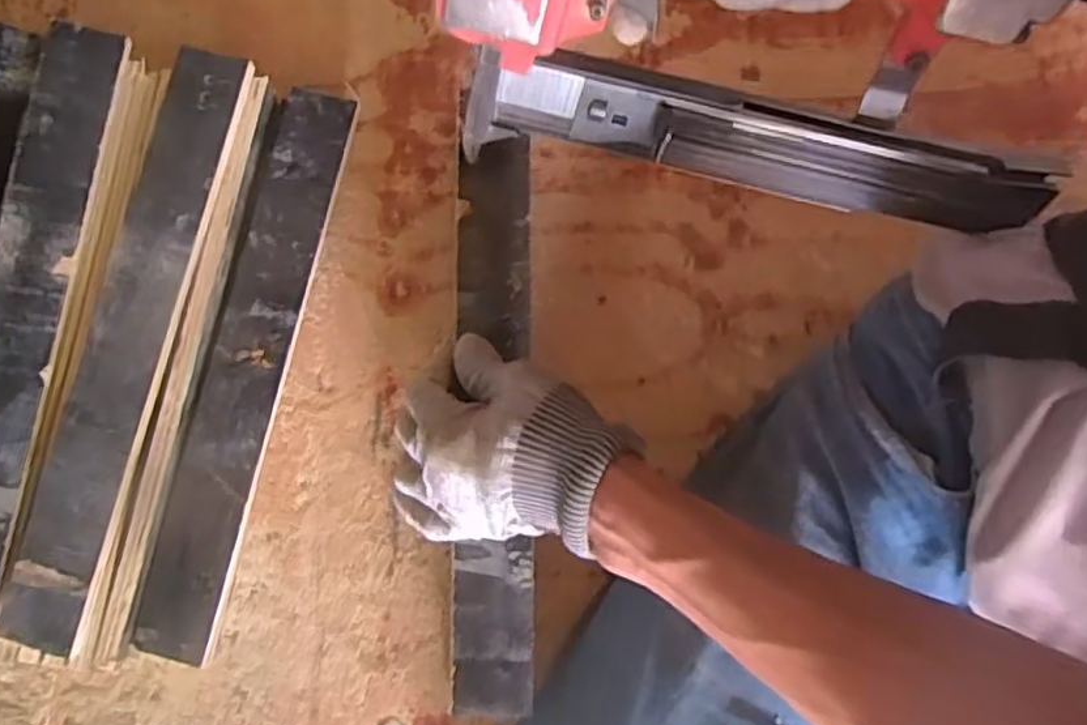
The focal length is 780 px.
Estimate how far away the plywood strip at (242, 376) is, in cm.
50.5
